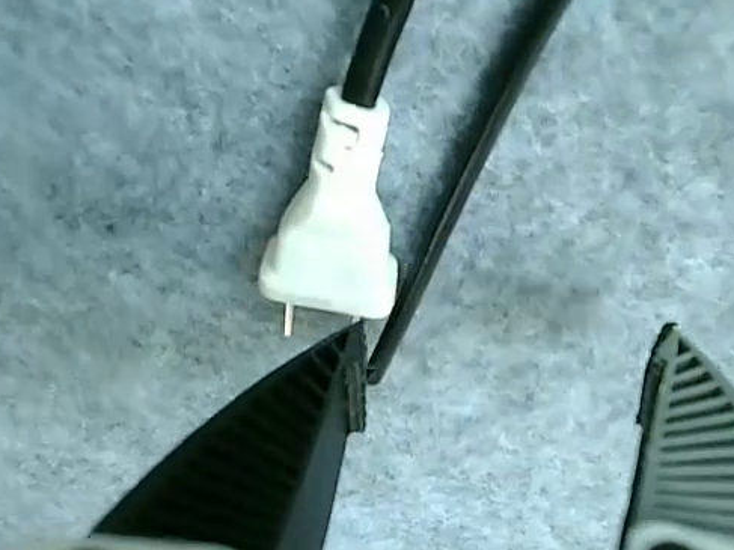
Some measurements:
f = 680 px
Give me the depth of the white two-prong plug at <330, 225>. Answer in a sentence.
Looking through the camera, the white two-prong plug at <330, 225> is about 11.7 cm away.

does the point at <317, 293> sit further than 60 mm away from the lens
Yes.

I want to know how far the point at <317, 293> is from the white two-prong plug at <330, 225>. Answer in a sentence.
Taking depth into account, the point at <317, 293> and the white two-prong plug at <330, 225> are 1.6 cm apart.

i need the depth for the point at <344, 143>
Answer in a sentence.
From the viewpoint of this photo, the point at <344, 143> is 10.5 cm away.

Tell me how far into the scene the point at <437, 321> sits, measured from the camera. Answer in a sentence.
From the viewpoint of this photo, the point at <437, 321> is 13.7 cm away.

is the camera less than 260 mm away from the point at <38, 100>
Yes.

